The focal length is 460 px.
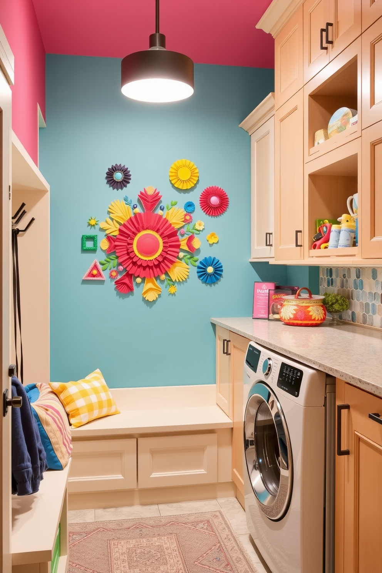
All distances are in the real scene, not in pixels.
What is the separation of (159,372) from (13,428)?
71.2 inches

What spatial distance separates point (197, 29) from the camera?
2762 mm

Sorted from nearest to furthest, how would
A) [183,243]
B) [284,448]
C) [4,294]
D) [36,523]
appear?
1. [4,294]
2. [36,523]
3. [284,448]
4. [183,243]

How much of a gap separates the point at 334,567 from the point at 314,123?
1928 millimetres

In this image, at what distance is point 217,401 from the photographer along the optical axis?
3201mm

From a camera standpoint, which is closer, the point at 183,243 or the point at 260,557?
the point at 260,557

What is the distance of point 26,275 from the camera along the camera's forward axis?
265 centimetres

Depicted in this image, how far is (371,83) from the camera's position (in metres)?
1.75

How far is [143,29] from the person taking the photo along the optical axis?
272cm

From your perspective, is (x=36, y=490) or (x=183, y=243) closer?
(x=36, y=490)

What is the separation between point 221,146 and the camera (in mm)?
3264

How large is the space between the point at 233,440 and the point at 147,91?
6.50ft

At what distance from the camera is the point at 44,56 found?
9.80ft

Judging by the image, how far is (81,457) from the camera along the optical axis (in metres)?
2.65

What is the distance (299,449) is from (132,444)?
4.40 ft

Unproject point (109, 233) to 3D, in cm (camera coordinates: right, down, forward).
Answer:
(-54, -35, 310)

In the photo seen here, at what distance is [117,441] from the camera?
2.68 meters

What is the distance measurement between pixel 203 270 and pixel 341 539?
201 centimetres

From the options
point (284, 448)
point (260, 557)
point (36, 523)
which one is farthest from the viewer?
point (260, 557)

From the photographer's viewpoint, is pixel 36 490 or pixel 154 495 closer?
pixel 36 490

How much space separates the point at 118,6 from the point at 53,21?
0.43 m

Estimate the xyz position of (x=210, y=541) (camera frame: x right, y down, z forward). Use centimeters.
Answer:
(10, 127, 231)

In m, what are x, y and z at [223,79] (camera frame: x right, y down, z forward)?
(0.23, -1.46, 3.26)
